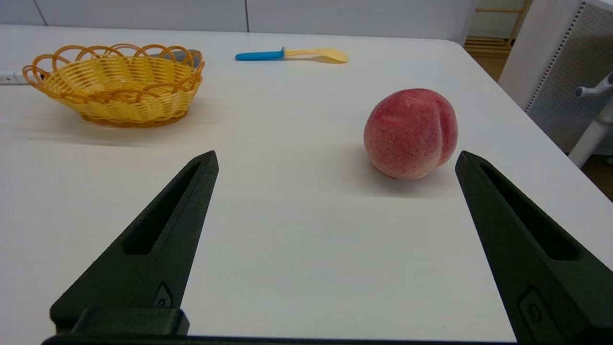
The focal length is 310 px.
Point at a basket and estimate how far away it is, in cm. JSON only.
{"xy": [128, 90], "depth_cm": 32.0}
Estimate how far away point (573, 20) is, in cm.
96.3
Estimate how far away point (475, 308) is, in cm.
23.0
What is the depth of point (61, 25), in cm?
63.7
